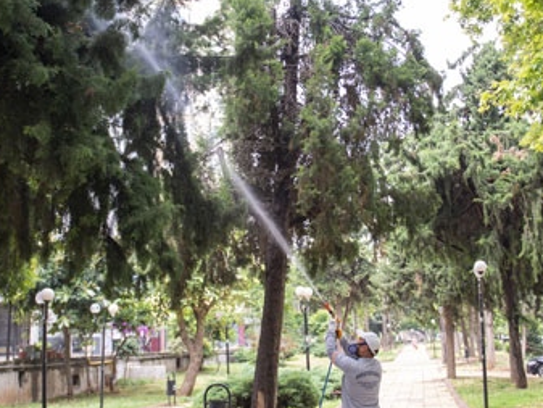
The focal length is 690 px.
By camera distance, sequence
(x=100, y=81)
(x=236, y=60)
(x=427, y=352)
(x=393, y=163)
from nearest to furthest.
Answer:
(x=100, y=81), (x=236, y=60), (x=393, y=163), (x=427, y=352)

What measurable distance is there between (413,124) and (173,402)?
14.1 metres

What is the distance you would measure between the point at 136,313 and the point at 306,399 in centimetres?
1149

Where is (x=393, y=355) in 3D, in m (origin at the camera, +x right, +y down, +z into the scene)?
(10.54, 13.03, 58.57)

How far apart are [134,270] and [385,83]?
541cm

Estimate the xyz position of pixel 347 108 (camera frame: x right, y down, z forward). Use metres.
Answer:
(1.22, -1.52, 11.15)

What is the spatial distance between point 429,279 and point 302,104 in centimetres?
1670

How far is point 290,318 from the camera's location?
45632 millimetres

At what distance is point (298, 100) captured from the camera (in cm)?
1122

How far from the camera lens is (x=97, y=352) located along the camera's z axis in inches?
1329

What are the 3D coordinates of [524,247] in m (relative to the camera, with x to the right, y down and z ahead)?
(6.92, 1.19, 18.60)

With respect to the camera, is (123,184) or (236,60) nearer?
(123,184)

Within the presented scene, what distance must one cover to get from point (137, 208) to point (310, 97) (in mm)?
4789

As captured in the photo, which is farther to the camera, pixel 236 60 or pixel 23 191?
pixel 236 60

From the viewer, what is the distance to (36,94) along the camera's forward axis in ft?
19.5

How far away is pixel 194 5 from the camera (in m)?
8.37

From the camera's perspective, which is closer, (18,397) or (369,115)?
(369,115)

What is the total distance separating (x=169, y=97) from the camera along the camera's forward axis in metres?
8.60

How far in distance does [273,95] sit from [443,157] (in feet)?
34.6

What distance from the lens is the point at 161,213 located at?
250 inches

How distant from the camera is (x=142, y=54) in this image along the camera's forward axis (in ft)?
27.3

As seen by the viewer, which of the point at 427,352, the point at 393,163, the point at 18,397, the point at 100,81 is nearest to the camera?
the point at 100,81

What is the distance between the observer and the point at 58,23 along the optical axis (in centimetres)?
667
